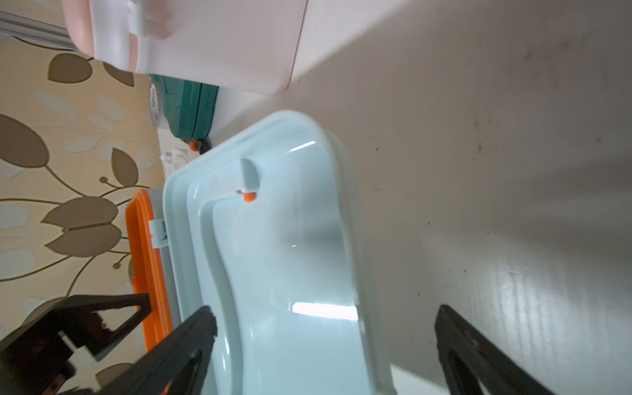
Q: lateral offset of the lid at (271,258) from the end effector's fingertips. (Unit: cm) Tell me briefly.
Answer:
The left/right gap between the gripper fingers and the lid at (271,258) measures 3.5cm left.
